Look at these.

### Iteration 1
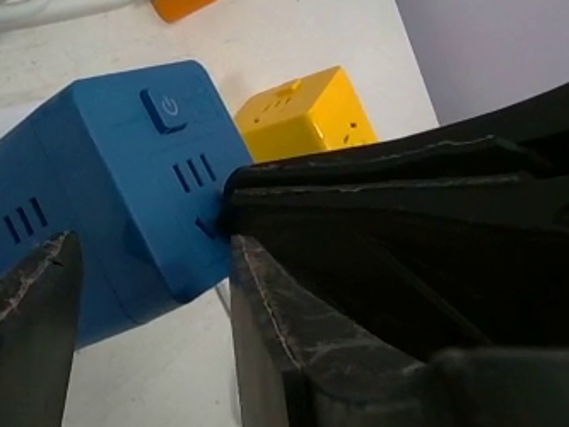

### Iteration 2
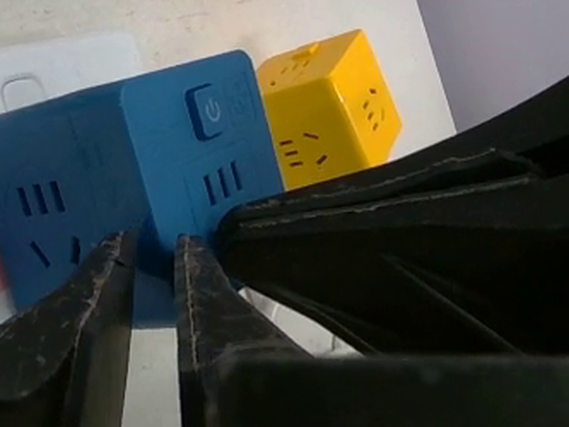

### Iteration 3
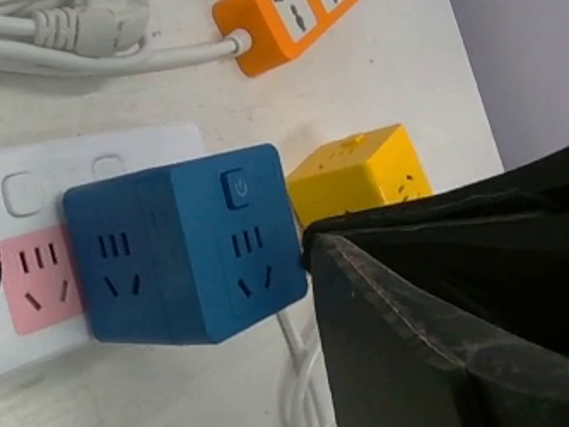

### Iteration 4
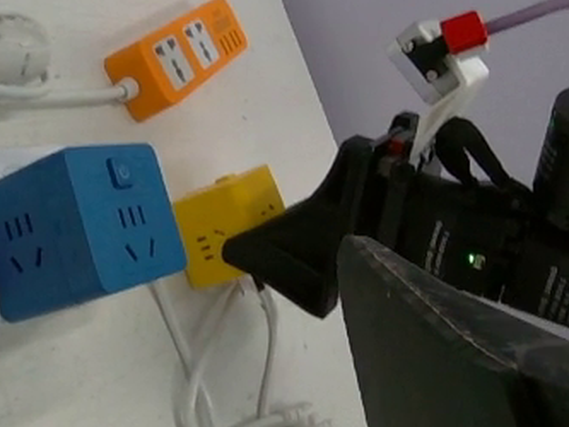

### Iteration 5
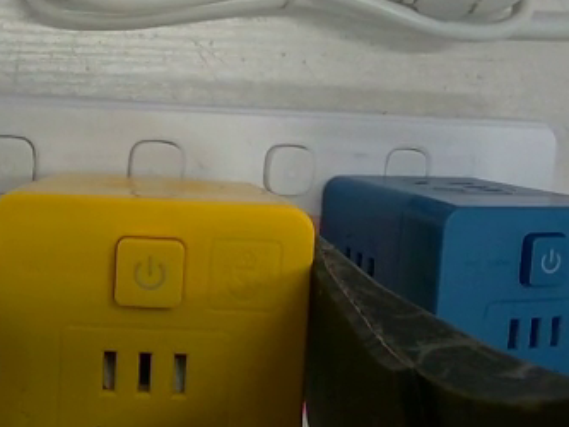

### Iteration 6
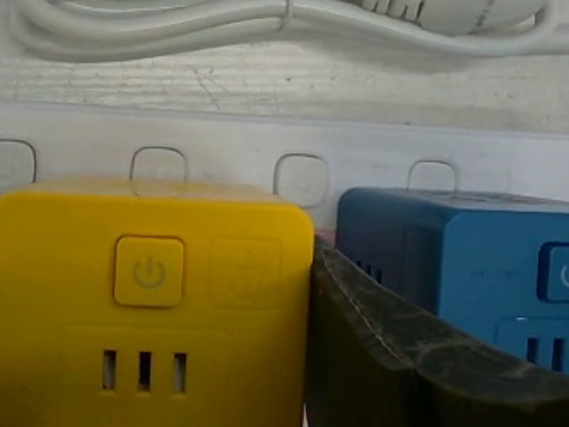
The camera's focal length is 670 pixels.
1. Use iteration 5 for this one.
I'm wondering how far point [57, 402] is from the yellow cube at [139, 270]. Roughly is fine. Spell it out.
Three centimetres.
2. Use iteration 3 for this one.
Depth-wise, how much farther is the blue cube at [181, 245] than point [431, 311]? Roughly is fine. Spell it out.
Eleven centimetres.
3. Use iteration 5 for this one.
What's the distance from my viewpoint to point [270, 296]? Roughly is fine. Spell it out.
Twelve centimetres.
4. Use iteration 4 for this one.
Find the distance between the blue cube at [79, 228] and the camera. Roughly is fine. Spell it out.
Twenty-four centimetres.
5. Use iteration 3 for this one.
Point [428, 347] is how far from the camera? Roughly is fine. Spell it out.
Nine centimetres.
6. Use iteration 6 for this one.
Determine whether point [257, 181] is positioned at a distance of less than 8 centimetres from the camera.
No.
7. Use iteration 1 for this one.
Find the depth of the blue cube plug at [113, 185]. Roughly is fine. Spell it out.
Fifteen centimetres.
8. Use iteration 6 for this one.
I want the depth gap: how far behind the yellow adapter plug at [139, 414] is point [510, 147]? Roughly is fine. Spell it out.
Ten centimetres.
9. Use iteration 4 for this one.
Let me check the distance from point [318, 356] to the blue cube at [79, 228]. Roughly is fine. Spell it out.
Thirty-six centimetres.
